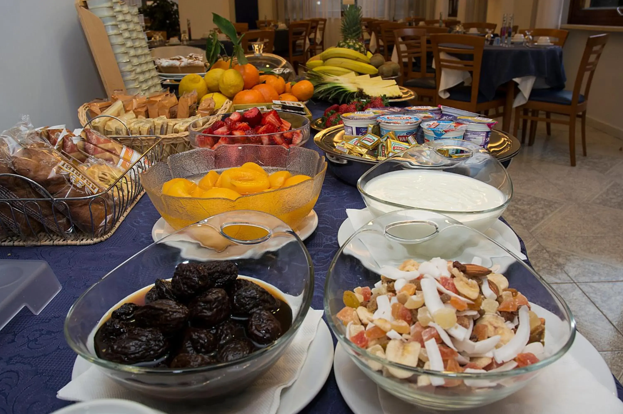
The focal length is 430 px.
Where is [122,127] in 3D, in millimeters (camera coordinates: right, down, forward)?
(-482, -202, 1102)

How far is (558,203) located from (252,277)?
8.17ft

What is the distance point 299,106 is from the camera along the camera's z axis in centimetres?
140

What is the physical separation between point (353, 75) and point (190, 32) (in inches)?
162

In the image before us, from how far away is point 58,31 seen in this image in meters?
1.64

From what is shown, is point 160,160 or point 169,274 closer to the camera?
point 169,274

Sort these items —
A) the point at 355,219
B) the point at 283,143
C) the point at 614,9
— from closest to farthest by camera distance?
1. the point at 355,219
2. the point at 283,143
3. the point at 614,9

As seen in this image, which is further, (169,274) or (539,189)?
(539,189)

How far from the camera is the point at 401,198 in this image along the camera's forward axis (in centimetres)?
75

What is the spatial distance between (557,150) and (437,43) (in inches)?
50.9

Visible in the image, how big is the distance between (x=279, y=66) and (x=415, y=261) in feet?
6.56

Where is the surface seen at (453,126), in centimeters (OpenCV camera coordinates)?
(32, -18, 96)

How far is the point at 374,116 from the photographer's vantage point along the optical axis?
3.52 feet

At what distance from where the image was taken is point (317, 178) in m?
0.74

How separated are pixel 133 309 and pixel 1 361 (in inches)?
7.6

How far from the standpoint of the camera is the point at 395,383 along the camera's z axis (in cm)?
38

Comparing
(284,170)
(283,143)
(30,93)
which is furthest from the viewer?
(30,93)

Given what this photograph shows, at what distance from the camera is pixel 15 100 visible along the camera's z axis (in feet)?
4.66

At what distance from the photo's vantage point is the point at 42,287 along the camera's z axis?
24.6 inches

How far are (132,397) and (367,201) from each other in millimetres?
435

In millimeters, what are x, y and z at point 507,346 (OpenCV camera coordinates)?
(182, 130, 402)

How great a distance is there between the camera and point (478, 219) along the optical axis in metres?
0.65

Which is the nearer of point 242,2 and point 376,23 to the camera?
point 376,23
